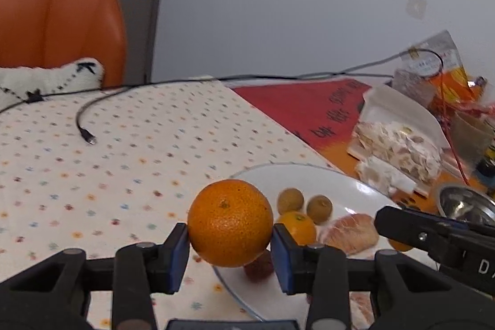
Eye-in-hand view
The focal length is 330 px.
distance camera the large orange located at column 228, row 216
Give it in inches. 5.5in
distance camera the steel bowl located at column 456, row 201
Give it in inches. 13.5in
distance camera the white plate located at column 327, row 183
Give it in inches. 13.3in
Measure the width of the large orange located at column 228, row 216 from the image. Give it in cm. 3.8cm
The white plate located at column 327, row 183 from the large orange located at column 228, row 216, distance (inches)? 8.8in
